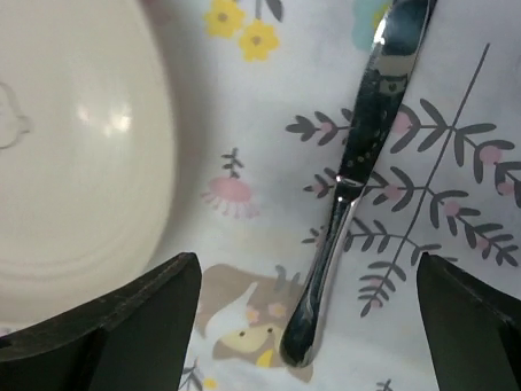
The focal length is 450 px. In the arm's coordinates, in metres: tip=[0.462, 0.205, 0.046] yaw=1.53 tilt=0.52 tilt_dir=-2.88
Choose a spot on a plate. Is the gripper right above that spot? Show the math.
Plate: pixel (35, 156)
Where the gripper would land: (323, 217)
Error right in the picture ≈ -0.129 m
Error up in the picture ≈ 0.022 m
Picture right, in the arm's axes = (cos(yaw), sin(yaw)) = (cos(1.53), sin(1.53)) = (0.041, 0.999)
Picture up, in the arm's axes = (-sin(yaw), cos(yaw)) = (-0.999, 0.041)
Move = error right * picture right + error up * picture up = -0.129 * (0.041, 0.999) + 0.022 * (-0.999, 0.041) = (-0.027, -0.128) m
Goal = tip + move = (0.462, 0.205) + (-0.027, -0.128) = (0.435, 0.077) m
Distance to move = sqrt((-0.027)^2 + (-0.128)^2) = 0.131 m
Lined up (within 0.02 m)? 0.131 >= 0.02, so no
